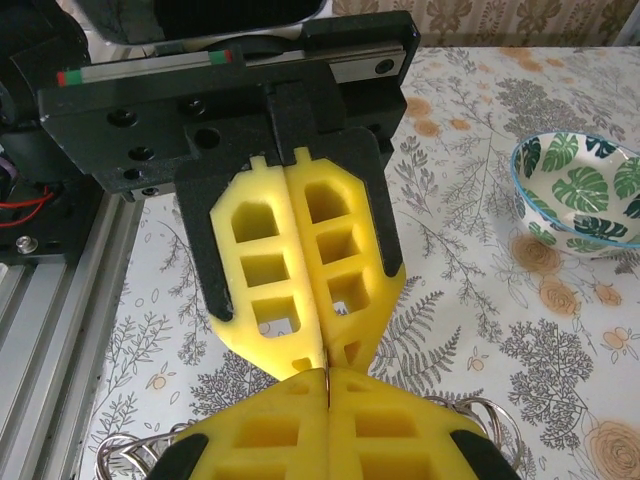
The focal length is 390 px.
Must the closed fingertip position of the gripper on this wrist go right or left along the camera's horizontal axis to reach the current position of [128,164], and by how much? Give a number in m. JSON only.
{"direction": "left", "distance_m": 0.055}

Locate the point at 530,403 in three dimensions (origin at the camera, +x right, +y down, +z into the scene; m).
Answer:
(0.129, 0.102, 0.240)

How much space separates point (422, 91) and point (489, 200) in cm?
18.2

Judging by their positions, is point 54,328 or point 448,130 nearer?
point 54,328

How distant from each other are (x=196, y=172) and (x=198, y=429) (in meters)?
0.06

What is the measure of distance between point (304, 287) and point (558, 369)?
0.778ft

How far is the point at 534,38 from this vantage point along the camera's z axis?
2.044 feet

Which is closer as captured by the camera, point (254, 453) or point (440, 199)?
point (254, 453)

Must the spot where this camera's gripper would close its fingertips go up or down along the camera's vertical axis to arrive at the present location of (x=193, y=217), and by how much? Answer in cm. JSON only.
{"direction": "up", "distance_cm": 4.1}

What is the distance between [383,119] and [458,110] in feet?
1.15

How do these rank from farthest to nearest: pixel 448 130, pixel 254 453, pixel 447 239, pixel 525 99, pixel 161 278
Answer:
pixel 525 99
pixel 448 130
pixel 447 239
pixel 161 278
pixel 254 453

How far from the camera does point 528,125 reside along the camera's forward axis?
42.7 centimetres

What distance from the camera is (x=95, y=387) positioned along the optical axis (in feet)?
0.78

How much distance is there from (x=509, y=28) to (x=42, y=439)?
0.74 m

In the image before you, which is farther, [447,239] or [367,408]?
[447,239]

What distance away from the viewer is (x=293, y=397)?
75 mm

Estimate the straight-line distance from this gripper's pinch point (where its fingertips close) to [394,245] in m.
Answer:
0.04

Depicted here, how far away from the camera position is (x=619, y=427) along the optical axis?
0.23 meters

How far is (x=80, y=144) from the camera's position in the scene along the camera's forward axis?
0.316 feet

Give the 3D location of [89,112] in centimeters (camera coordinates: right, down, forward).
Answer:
(-5.4, -2.9, 8.9)

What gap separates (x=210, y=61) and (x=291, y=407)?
91 millimetres

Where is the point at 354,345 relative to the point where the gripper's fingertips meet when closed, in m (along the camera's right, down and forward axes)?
(0.007, -0.008, 0.008)

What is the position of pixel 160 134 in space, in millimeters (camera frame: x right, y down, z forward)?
(-43, -28, 102)

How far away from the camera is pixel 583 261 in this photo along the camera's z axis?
0.31m

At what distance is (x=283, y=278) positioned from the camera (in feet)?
0.34

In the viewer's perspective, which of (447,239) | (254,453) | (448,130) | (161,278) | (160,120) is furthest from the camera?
(448,130)

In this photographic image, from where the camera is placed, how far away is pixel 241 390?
9.42 inches
